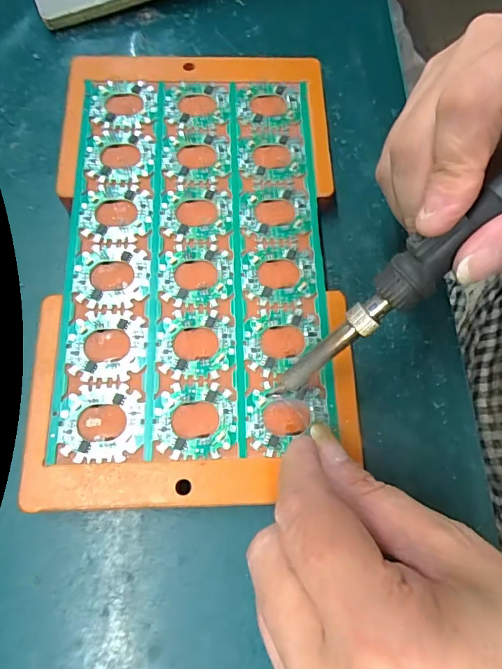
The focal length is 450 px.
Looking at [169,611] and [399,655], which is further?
[169,611]

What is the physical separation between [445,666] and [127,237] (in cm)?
19.8

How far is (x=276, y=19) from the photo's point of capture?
288mm

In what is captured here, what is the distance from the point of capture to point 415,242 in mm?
161

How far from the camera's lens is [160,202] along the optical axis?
0.226 meters

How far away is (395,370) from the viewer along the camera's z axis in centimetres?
21.8

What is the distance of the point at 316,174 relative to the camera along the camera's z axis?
0.233 metres

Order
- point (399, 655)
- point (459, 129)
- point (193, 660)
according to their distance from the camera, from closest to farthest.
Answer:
point (399, 655), point (459, 129), point (193, 660)

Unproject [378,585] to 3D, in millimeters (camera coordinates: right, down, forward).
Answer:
(31, 62, 111)

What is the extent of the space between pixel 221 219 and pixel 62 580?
0.173m

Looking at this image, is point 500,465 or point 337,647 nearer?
point 337,647

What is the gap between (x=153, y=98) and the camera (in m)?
0.247

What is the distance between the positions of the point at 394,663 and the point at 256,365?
0.121m

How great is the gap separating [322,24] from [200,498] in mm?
291

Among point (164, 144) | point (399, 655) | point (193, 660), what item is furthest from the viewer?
point (164, 144)

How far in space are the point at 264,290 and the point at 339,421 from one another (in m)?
0.068

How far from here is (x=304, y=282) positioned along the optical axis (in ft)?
0.702

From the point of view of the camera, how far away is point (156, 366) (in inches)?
7.86

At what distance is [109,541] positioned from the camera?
0.191 metres

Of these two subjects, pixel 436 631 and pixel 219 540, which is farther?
pixel 219 540

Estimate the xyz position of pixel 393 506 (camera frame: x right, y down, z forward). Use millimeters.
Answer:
(46, 56, 147)

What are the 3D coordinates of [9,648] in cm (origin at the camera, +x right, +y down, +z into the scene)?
(-9.4, 12.3, 17.7)

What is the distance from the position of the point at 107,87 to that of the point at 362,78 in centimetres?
15.0
